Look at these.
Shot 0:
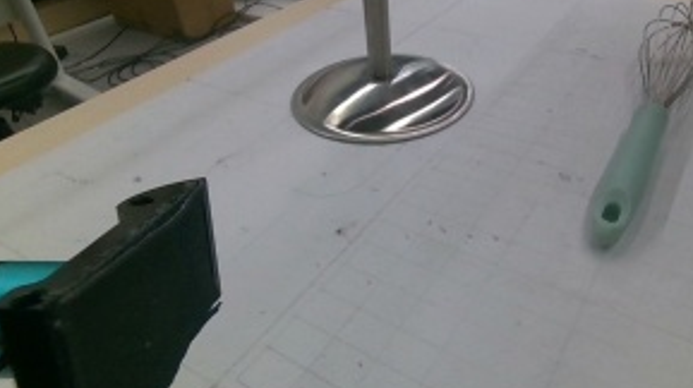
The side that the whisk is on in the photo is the right.
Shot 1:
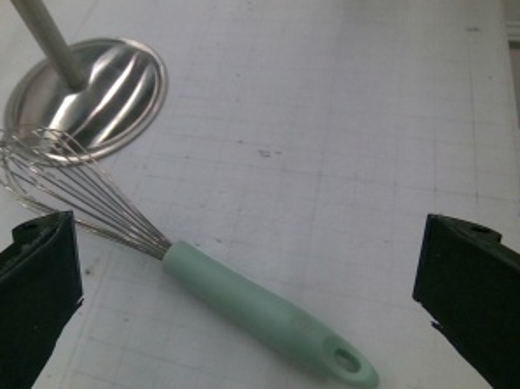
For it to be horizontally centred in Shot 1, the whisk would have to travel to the right.
